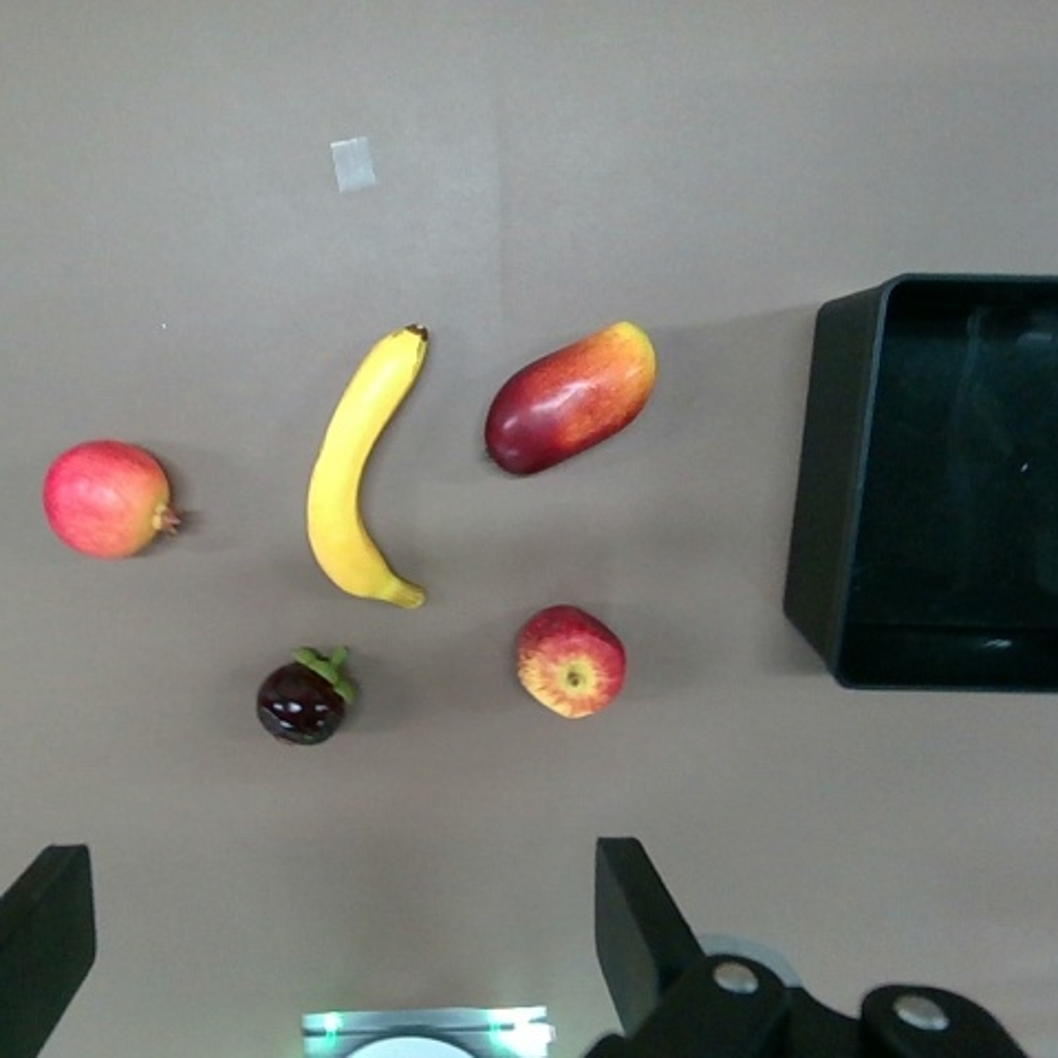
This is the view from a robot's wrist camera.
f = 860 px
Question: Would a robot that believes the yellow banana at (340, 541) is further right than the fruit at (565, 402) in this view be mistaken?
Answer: yes

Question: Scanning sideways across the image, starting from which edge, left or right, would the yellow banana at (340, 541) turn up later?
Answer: right

